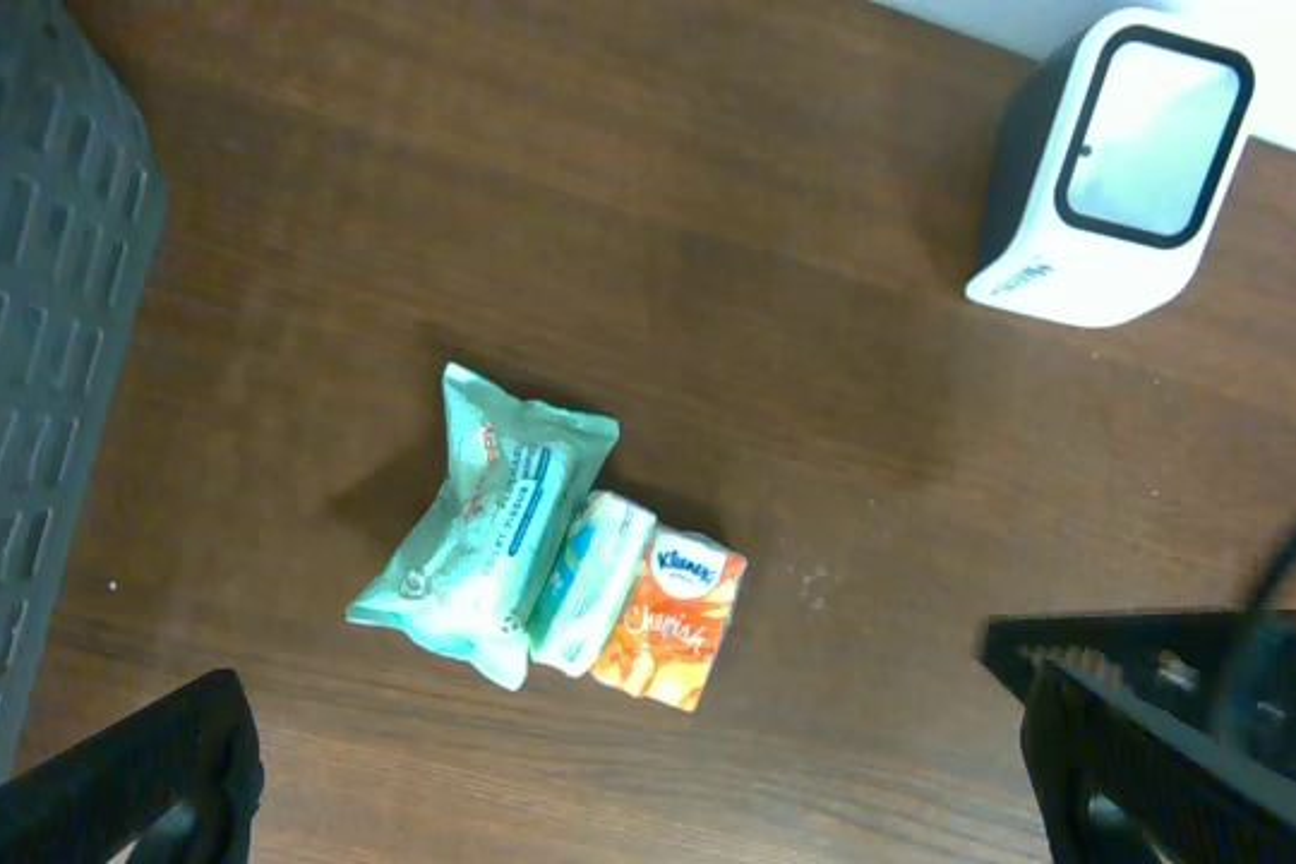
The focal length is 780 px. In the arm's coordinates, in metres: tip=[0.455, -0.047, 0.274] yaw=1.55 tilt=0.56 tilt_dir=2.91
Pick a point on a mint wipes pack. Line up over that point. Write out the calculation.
Mint wipes pack: pixel (454, 591)
Going straight down, the gripper lands at: (569, 565)
Offset right in the picture ≈ -0.047 m
Offset up in the picture ≈ -0.010 m
Picture right, in the arm's axes = (cos(yaw), sin(yaw)) = (cos(1.55), sin(1.55)) = (0.021, 1.000)
Picture up, in the arm's axes = (-sin(yaw), cos(yaw)) = (-1.000, 0.021)
Move = offset right * picture right + offset up * picture up = -0.047 * (0.021, 1.000) + (-0.010) * (-1.000, 0.021) = (0.009, -0.047) m
New position = tip + move = (0.455, -0.047) + (0.009, -0.047) = (0.464, -0.094) m
Distance to move = sqrt(0.009^2 + (-0.047)^2) = 0.048 m
Lined up already (within 0.02 m)? 0.048 >= 0.02, so no
